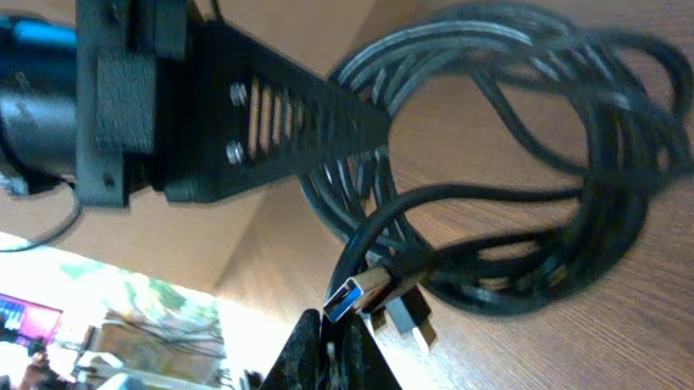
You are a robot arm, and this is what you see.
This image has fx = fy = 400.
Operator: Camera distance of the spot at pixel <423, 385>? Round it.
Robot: 13 in
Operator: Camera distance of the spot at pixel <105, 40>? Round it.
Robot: 4 in
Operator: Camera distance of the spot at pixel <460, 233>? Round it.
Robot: 14 in
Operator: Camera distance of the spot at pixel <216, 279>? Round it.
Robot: 35 in
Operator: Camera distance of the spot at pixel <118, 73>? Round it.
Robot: 4 in
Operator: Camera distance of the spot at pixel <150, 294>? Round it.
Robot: 97 in
